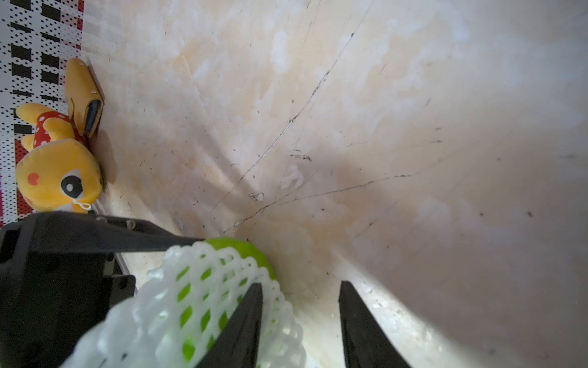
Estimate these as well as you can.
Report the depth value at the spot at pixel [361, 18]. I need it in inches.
4.3
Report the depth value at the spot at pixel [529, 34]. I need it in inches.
3.0
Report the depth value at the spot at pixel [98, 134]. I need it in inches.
13.7
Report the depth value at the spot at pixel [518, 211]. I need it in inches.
3.2
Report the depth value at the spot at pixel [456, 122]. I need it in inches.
3.5
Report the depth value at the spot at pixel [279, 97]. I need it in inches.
5.5
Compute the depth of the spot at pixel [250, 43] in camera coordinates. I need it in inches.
5.9
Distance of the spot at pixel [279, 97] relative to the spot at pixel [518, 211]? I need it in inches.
5.2
